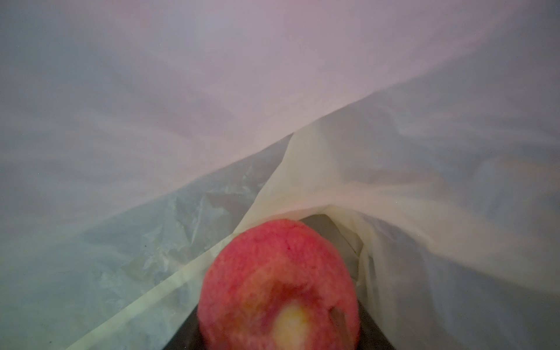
(1) How far from the camera would you say the pinkish peach at <278, 282> is?
1. 10.9cm 2. 4.0cm 3. 6.6cm 4. 2.4cm
Solution: 3. 6.6cm
(2) Less than 3.7cm from the camera: is that where the surface at <487, 323> is?
1. Yes 2. No
Solution: 2. No
(3) How much larger is the depth of the surface at <109, 140> than that of the surface at <287, 271>?
1. 14.0cm 2. 21.4cm
Solution: 1. 14.0cm
(4) Please compare the surface at <136, 32> and the surface at <492, 243> and say which is nearer to the camera.
1. the surface at <136, 32> 2. the surface at <492, 243>
Solution: 2. the surface at <492, 243>
(5) In three-dimensional space, how far apart are the surface at <434, 217> and the pinkish peach at <278, 282>?
1. 19.0cm 2. 9.6cm
Solution: 2. 9.6cm
(6) In this image, is the surface at <434, 217> over 5cm away from the camera?
1. Yes 2. No
Solution: 1. Yes
(7) What's the camera depth reading for the surface at <148, 92>?
1. 6.7cm 2. 12.3cm 3. 22.5cm
Solution: 3. 22.5cm
